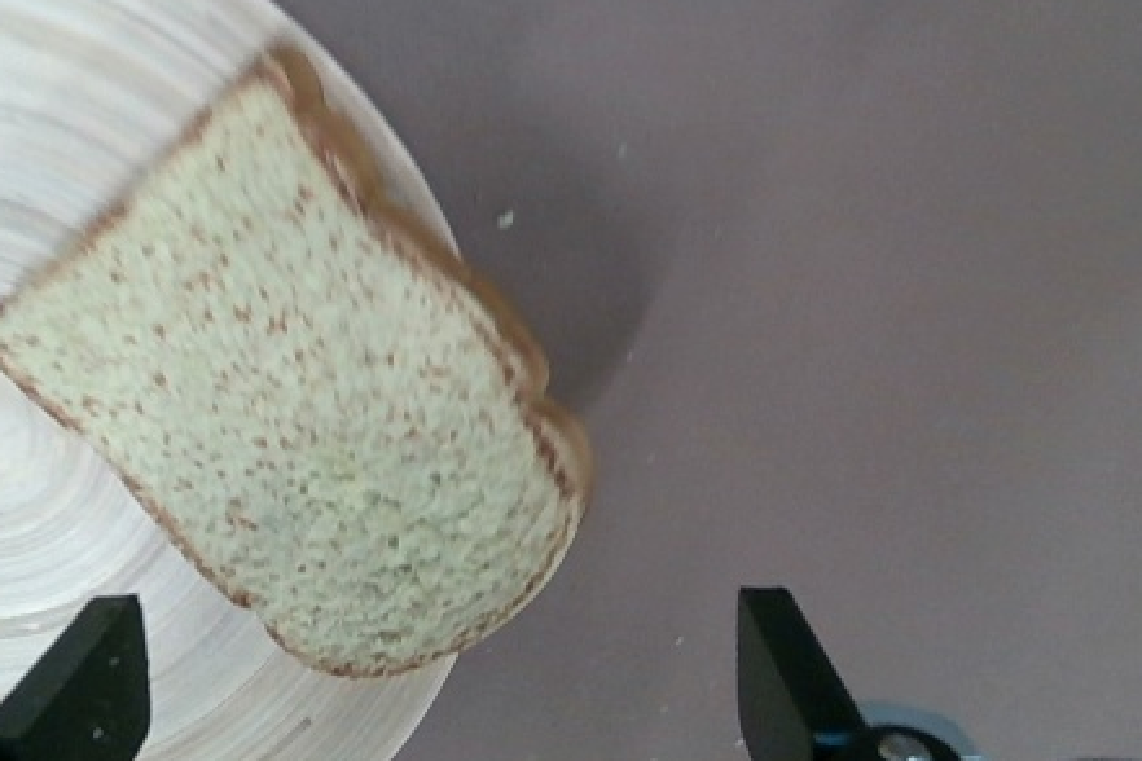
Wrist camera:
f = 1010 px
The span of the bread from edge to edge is 13 centimetres.
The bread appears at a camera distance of 24 centimetres.
